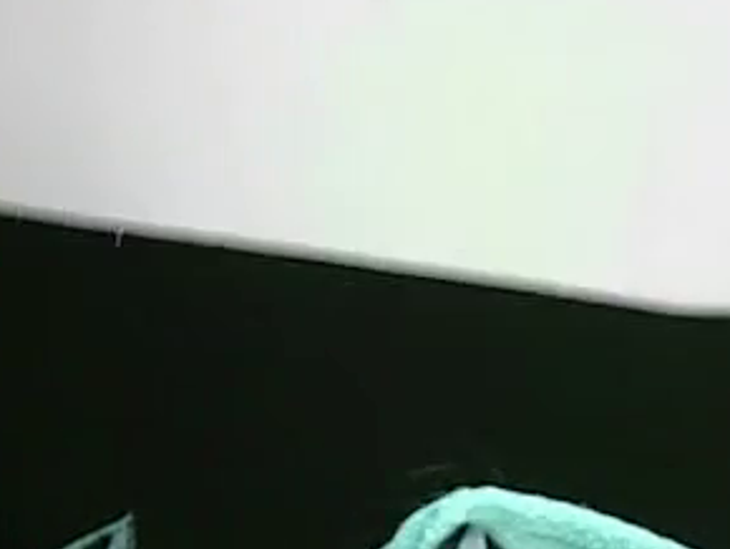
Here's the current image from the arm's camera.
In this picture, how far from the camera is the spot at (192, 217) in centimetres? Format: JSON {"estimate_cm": 43.2}
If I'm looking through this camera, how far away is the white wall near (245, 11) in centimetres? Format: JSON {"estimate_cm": 44.1}
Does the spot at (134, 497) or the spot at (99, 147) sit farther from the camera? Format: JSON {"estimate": "spot at (99, 147)"}
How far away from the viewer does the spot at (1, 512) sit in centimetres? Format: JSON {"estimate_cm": 34.0}
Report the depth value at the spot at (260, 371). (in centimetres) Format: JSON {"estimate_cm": 39.9}
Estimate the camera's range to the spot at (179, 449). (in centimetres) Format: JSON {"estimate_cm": 37.2}
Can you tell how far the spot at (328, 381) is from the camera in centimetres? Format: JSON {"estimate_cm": 40.6}
